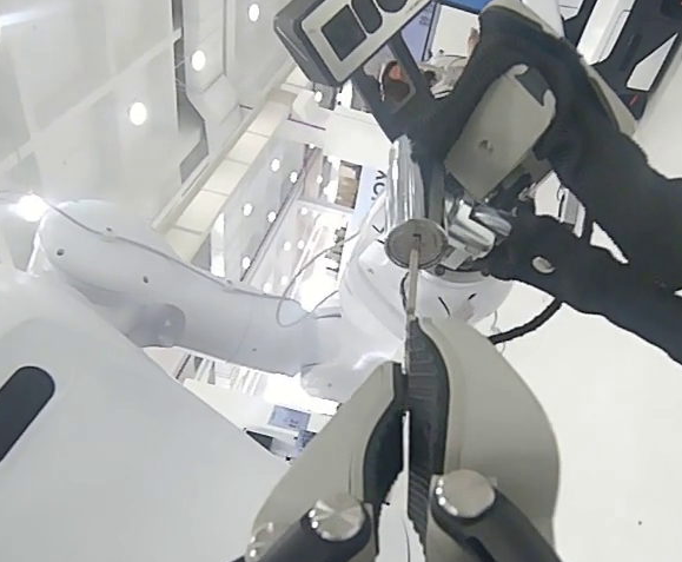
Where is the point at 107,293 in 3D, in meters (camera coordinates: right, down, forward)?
(-0.215, 0.011, 0.548)

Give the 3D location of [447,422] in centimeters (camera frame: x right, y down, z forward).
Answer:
(2.1, 2.6, 10.4)

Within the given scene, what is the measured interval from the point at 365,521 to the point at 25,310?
1.226 feet

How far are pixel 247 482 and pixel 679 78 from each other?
2.156m

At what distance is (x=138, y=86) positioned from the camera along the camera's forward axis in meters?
4.988

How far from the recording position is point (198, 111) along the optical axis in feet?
19.151

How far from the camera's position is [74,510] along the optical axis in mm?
321

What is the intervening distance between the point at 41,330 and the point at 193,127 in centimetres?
580.0

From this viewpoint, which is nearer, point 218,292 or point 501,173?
point 501,173

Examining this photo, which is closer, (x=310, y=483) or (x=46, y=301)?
(x=310, y=483)

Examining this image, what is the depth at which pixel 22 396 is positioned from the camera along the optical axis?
34.4cm

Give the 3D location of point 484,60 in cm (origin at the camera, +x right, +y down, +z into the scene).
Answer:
(4.3, -6.4, 16.9)

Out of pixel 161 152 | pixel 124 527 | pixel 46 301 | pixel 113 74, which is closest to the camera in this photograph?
pixel 124 527

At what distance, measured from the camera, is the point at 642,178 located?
0.578 feet

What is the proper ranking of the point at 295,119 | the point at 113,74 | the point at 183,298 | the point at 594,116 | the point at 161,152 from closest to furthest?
the point at 594,116, the point at 183,298, the point at 113,74, the point at 161,152, the point at 295,119

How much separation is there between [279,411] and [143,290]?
4.016m

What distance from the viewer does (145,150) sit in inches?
207.80

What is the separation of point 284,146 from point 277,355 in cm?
584.0

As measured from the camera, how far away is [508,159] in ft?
0.602

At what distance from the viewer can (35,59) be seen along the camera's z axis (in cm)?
405.3

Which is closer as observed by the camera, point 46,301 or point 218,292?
point 46,301

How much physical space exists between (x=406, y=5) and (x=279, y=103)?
6362 millimetres

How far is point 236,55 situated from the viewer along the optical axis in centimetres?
603.2
